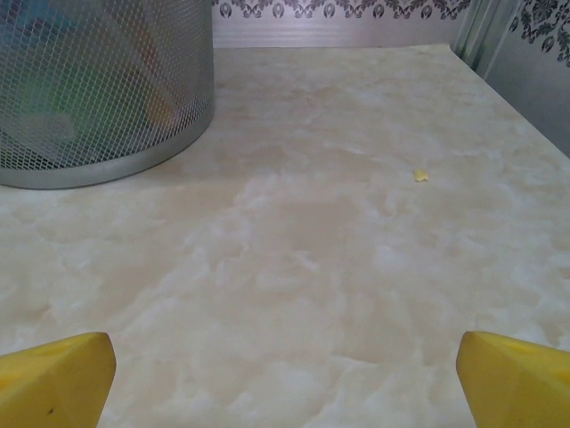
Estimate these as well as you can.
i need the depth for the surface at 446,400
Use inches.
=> About 6.2 in.
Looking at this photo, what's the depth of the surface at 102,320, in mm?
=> About 178 mm.
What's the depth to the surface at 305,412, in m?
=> About 0.153 m.
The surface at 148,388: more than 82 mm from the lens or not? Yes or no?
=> Yes.
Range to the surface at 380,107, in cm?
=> About 33.9 cm.
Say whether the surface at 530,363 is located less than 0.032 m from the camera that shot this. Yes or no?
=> No.
